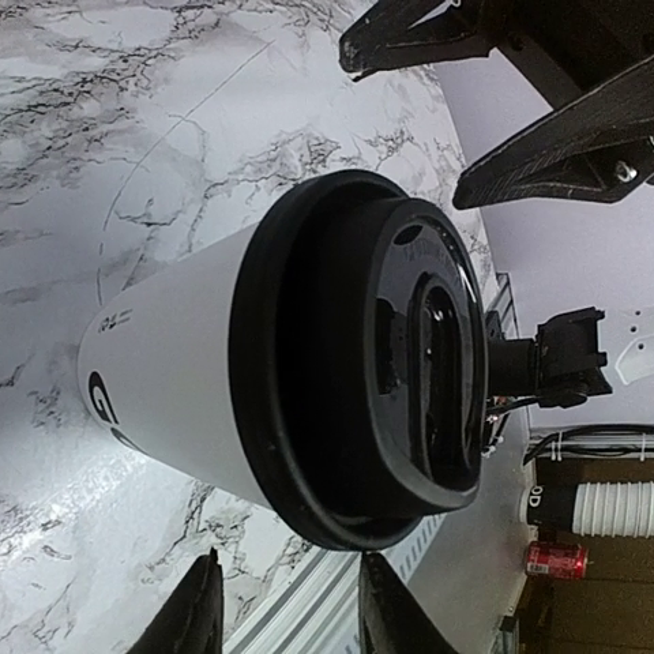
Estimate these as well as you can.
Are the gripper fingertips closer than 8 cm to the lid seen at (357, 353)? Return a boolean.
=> True
